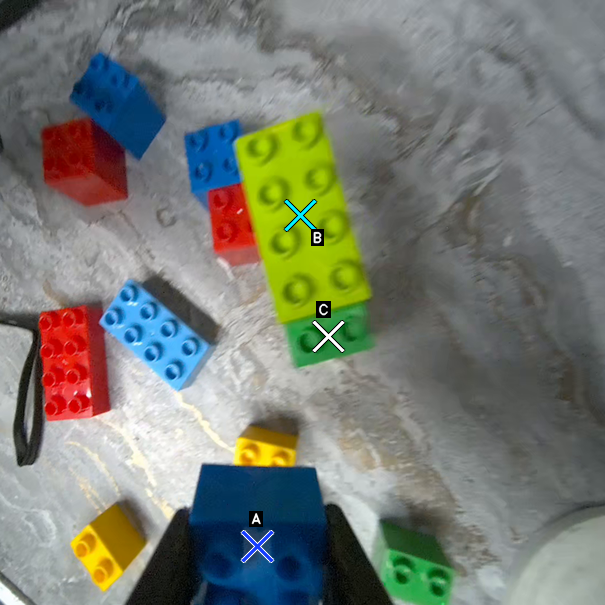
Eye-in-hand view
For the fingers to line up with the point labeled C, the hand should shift 2.5cm to the right.
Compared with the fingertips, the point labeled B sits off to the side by 1.3cm to the right.
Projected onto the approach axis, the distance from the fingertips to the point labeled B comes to 6.5cm.
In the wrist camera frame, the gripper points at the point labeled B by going up.
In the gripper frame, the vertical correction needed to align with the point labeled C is 2.1cm up.
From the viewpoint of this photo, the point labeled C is 13.9cm away.
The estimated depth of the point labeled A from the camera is 8.2cm.
